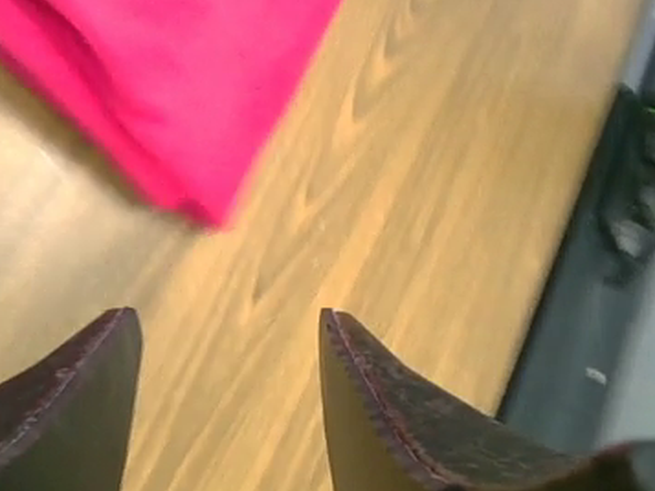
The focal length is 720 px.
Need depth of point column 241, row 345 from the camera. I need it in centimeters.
25.8 centimeters, roughly.

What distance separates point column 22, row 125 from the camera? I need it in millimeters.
Approximately 194 millimeters.

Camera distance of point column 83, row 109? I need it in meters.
About 0.200 meters from the camera.

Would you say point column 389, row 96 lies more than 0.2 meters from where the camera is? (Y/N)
Y

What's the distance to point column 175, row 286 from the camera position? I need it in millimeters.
I'd estimate 235 millimeters.

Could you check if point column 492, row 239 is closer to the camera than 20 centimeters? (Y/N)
N

